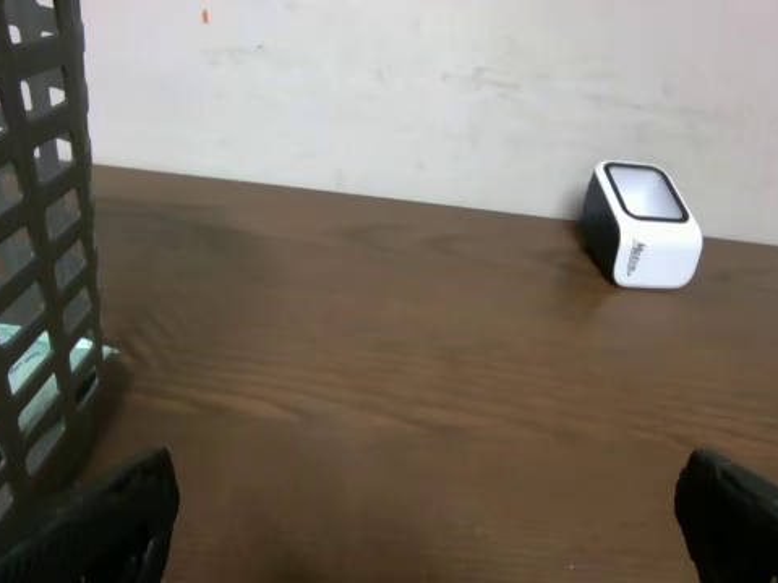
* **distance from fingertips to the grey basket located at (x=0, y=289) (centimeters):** 16.1
